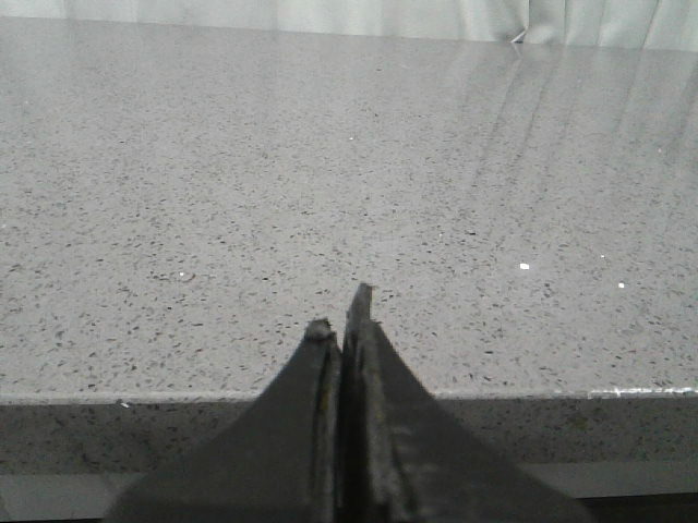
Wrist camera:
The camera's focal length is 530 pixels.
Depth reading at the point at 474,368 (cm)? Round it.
20 centimeters.
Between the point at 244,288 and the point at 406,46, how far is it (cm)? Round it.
55 centimeters.
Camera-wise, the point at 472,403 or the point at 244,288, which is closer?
The point at 472,403.
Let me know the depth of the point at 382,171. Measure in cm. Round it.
35 centimeters.
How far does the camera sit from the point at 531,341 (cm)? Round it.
21 centimeters.
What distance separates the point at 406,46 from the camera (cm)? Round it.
69 centimeters.
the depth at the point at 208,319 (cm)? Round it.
21 centimeters.
